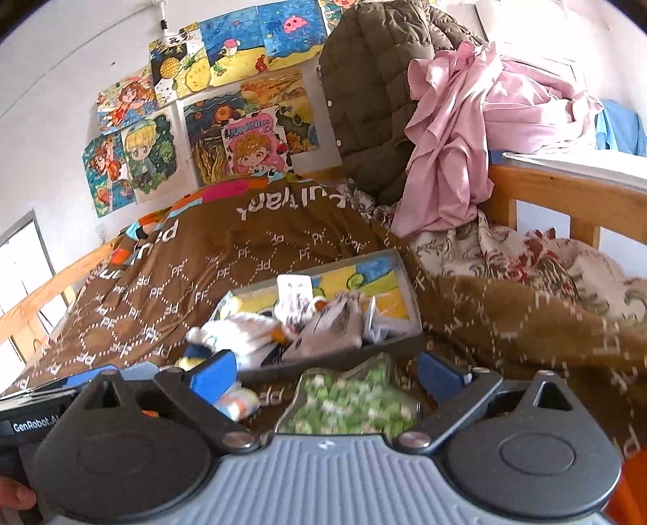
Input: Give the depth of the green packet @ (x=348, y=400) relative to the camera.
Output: 0.273 metres
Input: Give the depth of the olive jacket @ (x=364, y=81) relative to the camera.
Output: 0.706 metres
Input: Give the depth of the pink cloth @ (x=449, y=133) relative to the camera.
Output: 0.474 metres
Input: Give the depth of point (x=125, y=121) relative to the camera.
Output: 0.961 metres
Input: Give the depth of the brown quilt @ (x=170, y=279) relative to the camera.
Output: 0.651 metres
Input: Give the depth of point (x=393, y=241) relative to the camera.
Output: 0.568 metres
